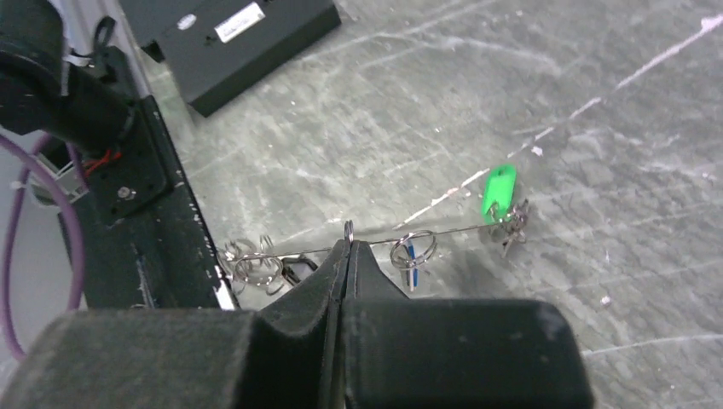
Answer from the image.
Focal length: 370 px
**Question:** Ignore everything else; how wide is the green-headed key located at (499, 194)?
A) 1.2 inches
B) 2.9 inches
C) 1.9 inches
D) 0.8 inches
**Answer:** D

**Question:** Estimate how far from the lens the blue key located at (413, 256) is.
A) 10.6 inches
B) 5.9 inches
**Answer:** A

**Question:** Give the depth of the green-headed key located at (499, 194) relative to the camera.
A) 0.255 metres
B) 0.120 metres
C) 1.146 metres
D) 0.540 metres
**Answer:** A

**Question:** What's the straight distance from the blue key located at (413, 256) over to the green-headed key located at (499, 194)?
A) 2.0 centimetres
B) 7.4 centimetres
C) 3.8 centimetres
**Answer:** B

